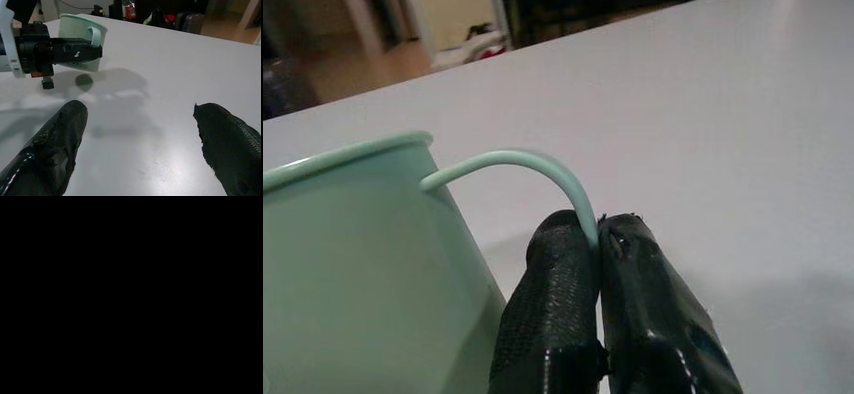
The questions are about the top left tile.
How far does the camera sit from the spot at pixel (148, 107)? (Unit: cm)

It's about 27.0 cm away.

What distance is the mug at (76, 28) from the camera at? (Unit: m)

0.253 m or so.

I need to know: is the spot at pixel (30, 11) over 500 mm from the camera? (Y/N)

N

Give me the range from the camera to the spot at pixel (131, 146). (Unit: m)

I'd say 0.211 m.

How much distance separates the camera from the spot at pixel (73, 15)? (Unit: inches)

Looks like 9.7 in.

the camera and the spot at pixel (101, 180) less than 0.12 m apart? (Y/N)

N

